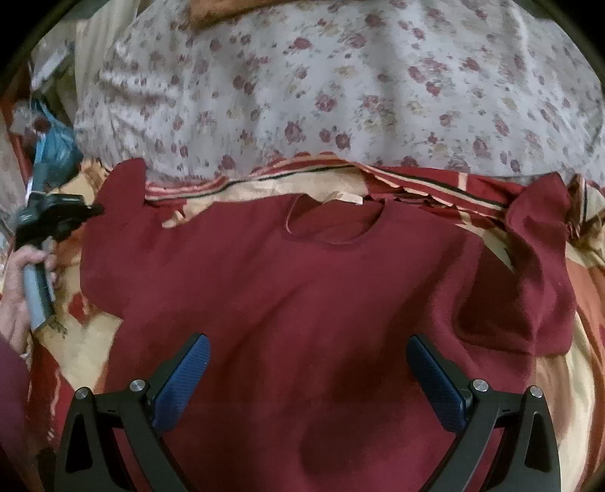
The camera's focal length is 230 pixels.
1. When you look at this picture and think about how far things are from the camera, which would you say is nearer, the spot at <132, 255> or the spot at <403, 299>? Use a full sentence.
Out of the spot at <132, 255> and the spot at <403, 299>, closest to the camera is the spot at <403, 299>.
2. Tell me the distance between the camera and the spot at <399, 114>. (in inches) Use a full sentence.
The spot at <399, 114> appears at a camera distance of 9.0 in.
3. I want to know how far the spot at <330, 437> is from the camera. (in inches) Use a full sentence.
From where the picture was taken, the spot at <330, 437> is about 4.1 in away.
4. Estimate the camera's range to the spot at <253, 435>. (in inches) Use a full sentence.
The photo places the spot at <253, 435> at a depth of 4.3 in.
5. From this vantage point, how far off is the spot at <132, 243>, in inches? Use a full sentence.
The spot at <132, 243> appears at a camera distance of 8.1 in.
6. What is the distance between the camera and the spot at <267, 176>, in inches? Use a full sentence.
The spot at <267, 176> is at a depth of 11.7 in.
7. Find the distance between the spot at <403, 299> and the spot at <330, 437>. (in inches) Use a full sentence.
Between the spot at <403, 299> and the spot at <330, 437>, the distance is 4.2 in.
